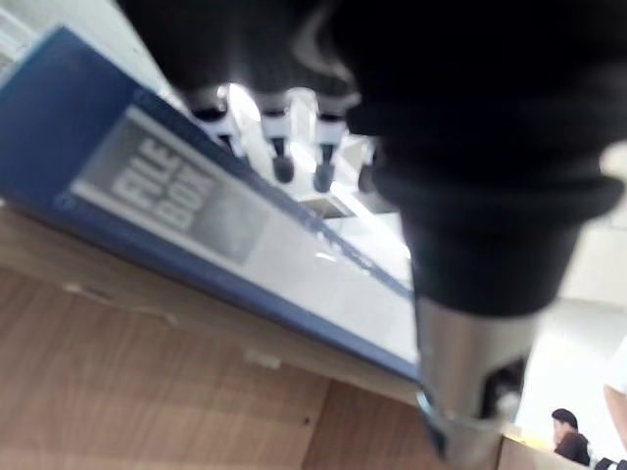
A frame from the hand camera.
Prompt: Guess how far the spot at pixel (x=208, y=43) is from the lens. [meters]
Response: 0.060 m

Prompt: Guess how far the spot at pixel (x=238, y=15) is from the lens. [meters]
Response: 0.051 m

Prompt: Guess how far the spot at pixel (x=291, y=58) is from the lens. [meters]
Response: 0.061 m

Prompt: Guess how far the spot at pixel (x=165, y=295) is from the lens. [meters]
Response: 0.104 m

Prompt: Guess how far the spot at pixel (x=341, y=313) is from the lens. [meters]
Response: 0.109 m

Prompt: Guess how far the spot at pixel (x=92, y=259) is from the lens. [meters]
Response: 0.088 m

